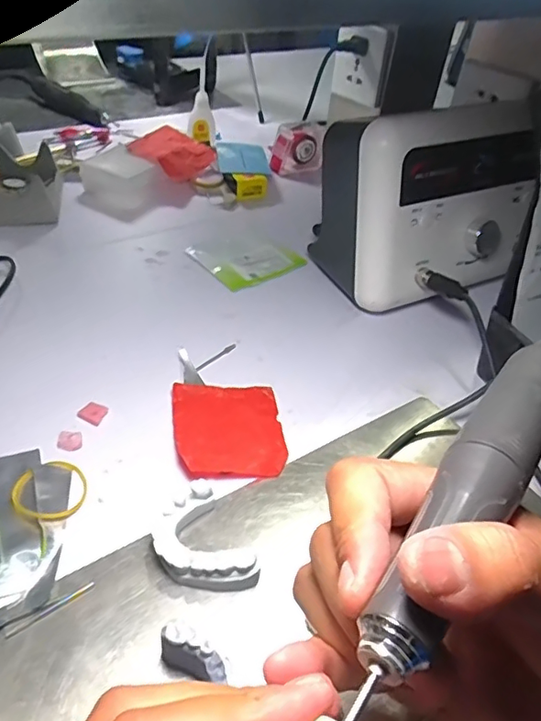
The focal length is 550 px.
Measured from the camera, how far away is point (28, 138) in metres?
0.684

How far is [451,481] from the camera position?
17.2 cm

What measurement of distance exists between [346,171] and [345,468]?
1.003 ft

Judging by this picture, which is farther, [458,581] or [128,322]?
[128,322]

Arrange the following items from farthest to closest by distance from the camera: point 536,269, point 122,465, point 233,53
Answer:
point 233,53
point 536,269
point 122,465

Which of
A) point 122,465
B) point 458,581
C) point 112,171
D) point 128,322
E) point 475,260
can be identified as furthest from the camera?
point 112,171

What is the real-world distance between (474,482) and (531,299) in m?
0.261

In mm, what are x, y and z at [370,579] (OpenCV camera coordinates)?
(28, 60, 151)

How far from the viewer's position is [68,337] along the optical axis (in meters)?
0.417

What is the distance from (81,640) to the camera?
0.260 m

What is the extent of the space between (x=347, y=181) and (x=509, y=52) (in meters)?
0.245

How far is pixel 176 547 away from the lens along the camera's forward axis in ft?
0.942

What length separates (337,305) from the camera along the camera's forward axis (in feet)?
1.580

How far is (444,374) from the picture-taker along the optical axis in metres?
0.431

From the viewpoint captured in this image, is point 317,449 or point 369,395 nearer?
point 317,449

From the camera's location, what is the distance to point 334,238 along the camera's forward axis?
468mm

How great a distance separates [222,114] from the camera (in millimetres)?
799

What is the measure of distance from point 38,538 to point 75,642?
6.3 centimetres

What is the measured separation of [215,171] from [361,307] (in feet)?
0.889

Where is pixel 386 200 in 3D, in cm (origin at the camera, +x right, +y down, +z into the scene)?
(8.8, -12.2, 41.6)

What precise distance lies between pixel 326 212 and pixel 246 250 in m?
0.102

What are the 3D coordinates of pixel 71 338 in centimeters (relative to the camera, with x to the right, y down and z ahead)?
(-15.2, -1.6, 41.6)

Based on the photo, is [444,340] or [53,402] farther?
[444,340]
